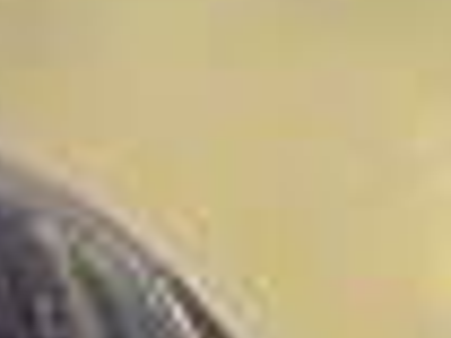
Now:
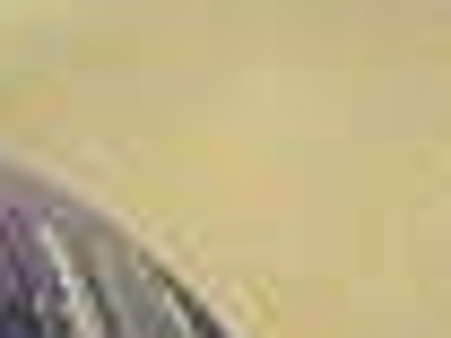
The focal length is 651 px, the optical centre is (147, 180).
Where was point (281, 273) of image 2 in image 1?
[199, 193]
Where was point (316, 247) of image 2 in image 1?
[226, 173]
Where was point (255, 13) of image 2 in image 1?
out of view
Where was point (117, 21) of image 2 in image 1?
out of view
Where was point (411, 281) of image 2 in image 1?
[298, 199]
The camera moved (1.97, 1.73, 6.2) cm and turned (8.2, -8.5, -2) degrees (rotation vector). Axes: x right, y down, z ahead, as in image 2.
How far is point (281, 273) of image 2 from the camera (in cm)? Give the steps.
In image 1: (199, 193)
Lens distortion: small
With the camera's turn undone = (199, 193) rotated by (-8.2, 8.5, 2) degrees = (297, 292)
Shift in y = 292 − 273 = 19 px
Pixels from centre = 292 − 180 = 112 px
Depth = (focal length × move down − pixels from centre × move ahead) / shift = (651 × 1.73 − 112 × 6.2) / 19 = (1126.23 − 694.4) / 19 = 431.83 / 19 = 22.7 cm
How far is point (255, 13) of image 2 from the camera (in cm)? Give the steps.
In image 1: out of view, so can't triangulate
Depth ≈ 32.7 cm
